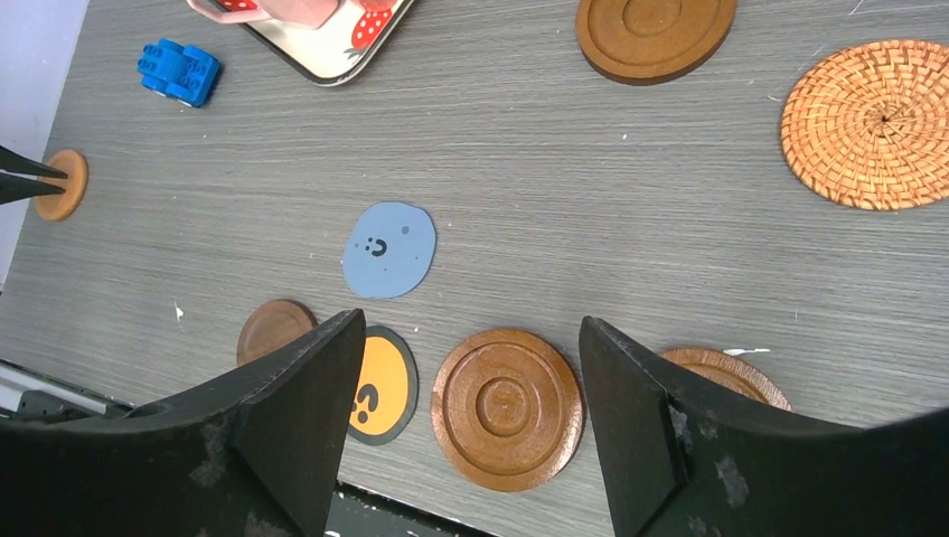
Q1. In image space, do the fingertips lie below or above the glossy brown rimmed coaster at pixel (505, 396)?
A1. Above

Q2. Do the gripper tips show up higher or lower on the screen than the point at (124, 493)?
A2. Higher

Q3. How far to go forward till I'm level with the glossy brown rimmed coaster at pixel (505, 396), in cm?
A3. 6.5 cm

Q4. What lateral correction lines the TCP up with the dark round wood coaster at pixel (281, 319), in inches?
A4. Left 6.6 in

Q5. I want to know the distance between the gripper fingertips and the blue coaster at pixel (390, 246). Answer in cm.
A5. 26.1 cm

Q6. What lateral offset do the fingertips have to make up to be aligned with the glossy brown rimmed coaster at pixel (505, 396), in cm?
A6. Right 2.2 cm

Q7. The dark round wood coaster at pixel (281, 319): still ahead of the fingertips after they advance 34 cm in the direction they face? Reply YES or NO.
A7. NO

